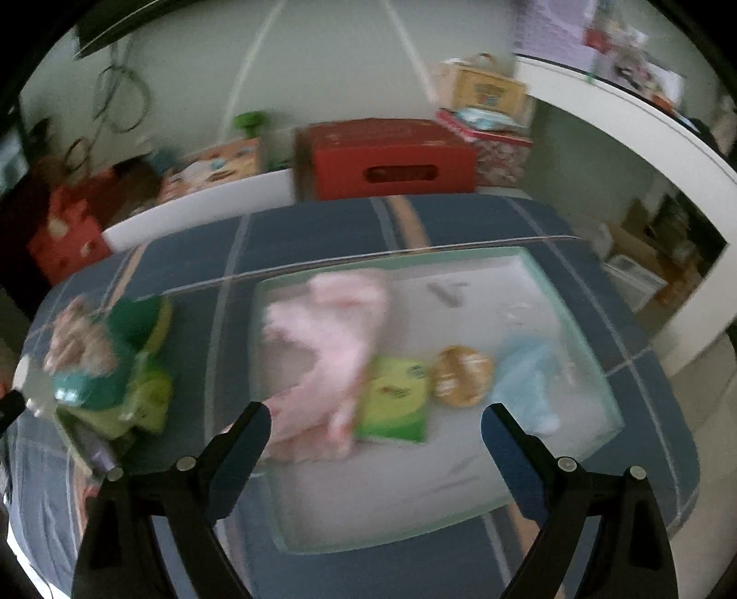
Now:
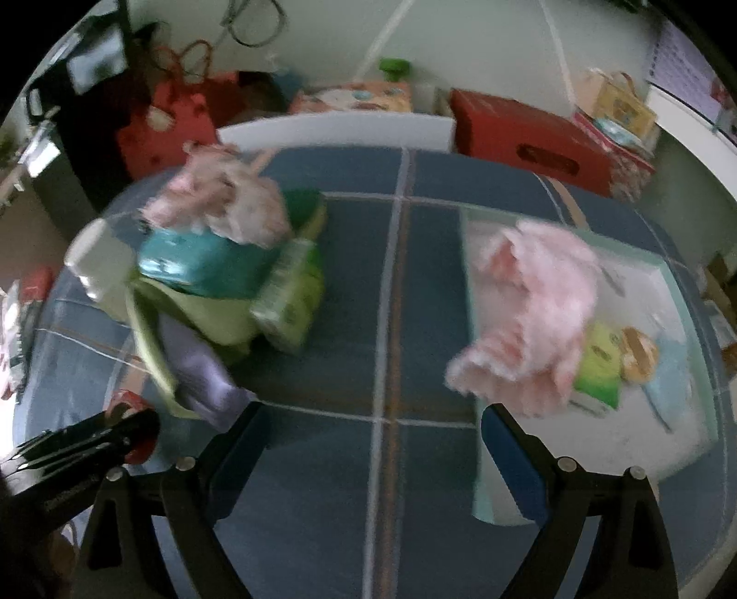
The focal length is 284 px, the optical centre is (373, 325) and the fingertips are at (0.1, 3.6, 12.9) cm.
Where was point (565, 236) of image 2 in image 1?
[355, 279]
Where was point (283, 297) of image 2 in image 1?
[134, 401]
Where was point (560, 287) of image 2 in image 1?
[324, 346]
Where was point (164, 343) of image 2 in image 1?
[82, 443]
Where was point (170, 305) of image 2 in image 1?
[77, 419]
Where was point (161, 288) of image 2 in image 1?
[68, 409]
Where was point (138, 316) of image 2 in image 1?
[63, 428]
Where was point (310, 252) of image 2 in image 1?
[146, 362]
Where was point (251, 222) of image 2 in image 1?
[93, 366]
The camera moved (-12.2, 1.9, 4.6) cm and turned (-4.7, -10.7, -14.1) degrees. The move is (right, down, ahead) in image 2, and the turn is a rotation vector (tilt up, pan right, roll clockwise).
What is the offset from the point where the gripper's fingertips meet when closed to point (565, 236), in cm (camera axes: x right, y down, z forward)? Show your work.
Match in image 1: (355, 279)
Lens distortion: too large to triangulate
Estimated depth ≈ 19.5 cm
Right of the camera ≈ 16.6 cm
Down from the camera ≈ -7.7 cm
From the fingertips = (right, down, depth) - fingertips = (16.6, -7.7, 19.5) - (0.1, 3.6, 12.9) = (16.5, -11.3, 6.6) cm
If I closed now, would that point be between the fingertips? no
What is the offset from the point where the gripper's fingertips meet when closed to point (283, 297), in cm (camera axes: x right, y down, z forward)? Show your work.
Match in image 1: (134, 401)
Lens distortion: too large to triangulate
Estimated depth ≈ 15.8 cm
Right of the camera ≈ -5.2 cm
Down from the camera ≈ -1.6 cm
From the fingertips = (right, down, depth) - fingertips = (-5.2, -1.6, 15.8) - (0.1, 3.6, 12.9) = (-5.3, -5.2, 2.9) cm
If I closed now, would that point be between the fingertips? no
